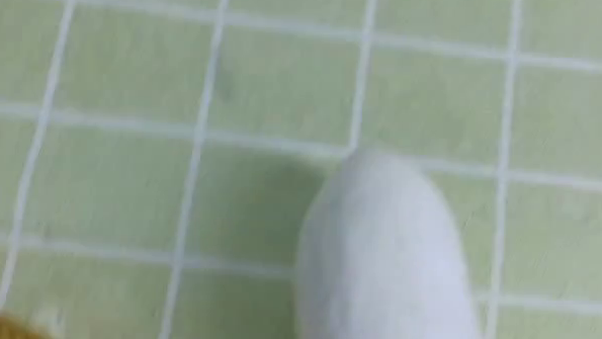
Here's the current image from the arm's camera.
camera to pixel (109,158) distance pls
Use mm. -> 285 millimeters
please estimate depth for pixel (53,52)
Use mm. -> 298 millimeters
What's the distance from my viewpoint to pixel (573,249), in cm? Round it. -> 28 centimeters
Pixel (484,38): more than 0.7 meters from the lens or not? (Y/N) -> N
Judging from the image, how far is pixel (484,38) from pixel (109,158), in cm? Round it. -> 13 centimeters
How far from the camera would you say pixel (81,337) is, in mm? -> 263 millimeters
